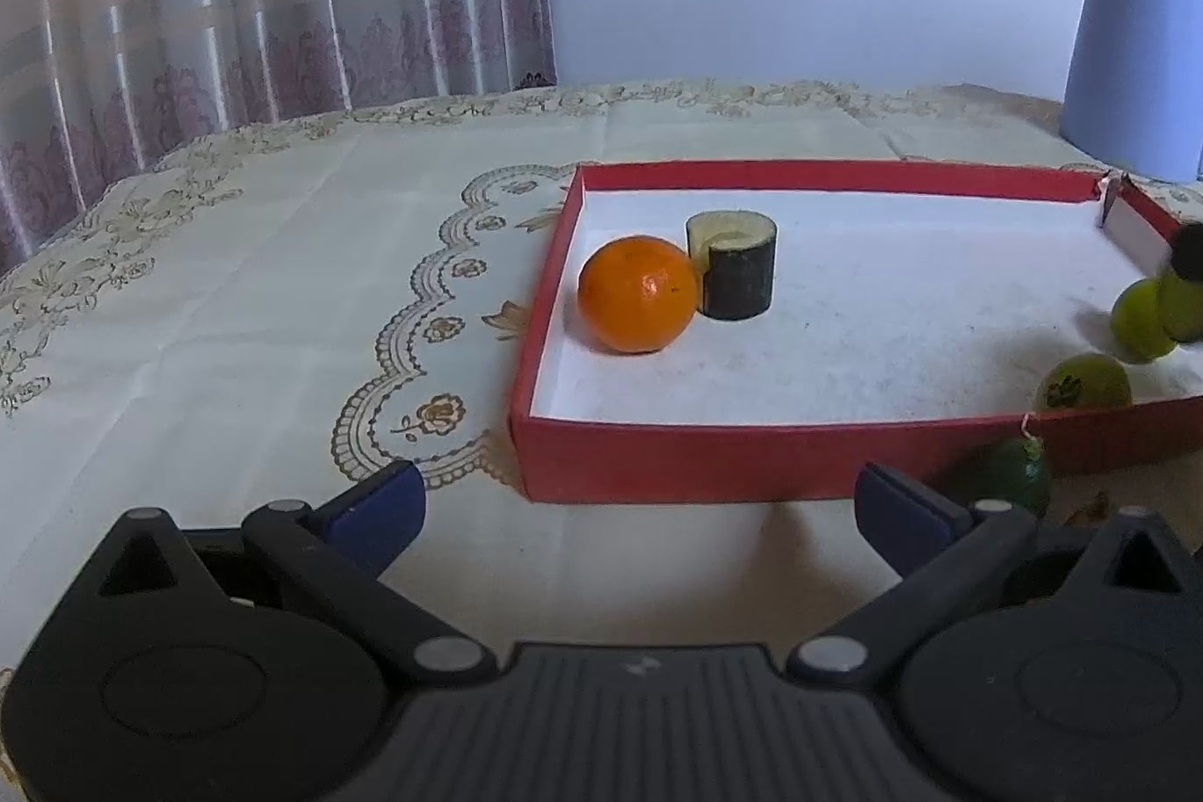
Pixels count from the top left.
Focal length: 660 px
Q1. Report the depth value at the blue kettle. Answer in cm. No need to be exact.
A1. Around 41 centimetres.

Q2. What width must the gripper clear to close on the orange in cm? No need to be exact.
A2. Just about 4 centimetres.

